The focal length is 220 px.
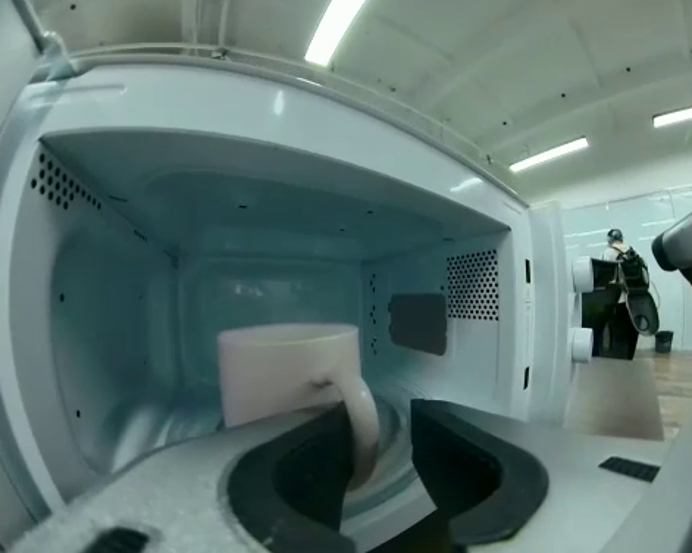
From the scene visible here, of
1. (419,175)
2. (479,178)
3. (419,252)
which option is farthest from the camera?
(419,252)

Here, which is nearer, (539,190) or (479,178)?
(479,178)

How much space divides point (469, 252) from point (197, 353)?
353 mm

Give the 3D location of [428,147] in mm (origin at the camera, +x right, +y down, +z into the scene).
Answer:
(45, -75, 113)

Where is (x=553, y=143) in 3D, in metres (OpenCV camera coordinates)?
(3.370, -2.389, 2.485)

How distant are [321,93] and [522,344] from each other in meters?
0.23

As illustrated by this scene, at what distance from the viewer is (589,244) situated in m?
2.29

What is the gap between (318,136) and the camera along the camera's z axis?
92mm

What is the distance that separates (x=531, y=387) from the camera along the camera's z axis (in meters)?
0.16

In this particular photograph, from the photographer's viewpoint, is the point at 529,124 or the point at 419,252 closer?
the point at 419,252

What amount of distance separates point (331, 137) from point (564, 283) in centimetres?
21.9

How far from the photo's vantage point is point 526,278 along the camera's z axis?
16.1 centimetres

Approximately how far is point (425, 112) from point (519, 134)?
5.047 ft

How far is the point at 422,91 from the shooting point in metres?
2.51

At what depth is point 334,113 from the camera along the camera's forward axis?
0.298ft

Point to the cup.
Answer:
(287,372)

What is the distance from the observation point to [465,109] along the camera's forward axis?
8.713 feet

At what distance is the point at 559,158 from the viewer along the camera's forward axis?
8.754 feet
